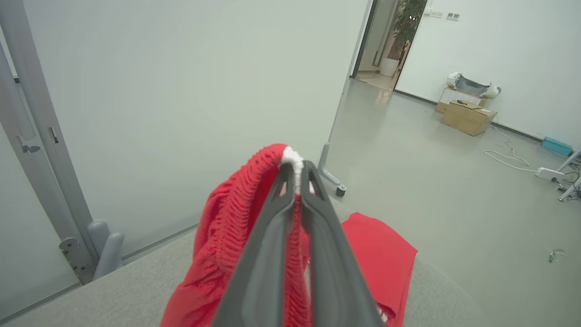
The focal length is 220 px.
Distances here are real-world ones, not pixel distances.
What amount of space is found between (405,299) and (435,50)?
4037mm

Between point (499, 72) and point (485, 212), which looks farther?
point (499, 72)

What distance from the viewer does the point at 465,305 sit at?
0.408m

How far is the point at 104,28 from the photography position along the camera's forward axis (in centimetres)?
38.8

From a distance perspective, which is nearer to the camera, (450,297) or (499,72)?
(450,297)

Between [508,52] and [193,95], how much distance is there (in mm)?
3951

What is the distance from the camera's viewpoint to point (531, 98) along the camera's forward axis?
2.723 meters

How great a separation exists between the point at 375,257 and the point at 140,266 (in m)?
0.410

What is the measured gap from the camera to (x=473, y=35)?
2965 mm

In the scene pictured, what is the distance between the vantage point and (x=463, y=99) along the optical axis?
2998 millimetres

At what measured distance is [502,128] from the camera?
9.979 feet

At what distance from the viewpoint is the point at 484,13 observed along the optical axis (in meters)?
2.813

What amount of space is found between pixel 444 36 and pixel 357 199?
335.0 cm

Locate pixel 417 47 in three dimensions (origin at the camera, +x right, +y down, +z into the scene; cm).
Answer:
(202.3, -174.9, 352.0)

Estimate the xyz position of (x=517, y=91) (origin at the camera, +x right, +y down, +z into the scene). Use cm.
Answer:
(298.0, -84.5, 279.7)

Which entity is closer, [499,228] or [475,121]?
[499,228]

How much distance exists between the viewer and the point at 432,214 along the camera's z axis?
129.2 centimetres
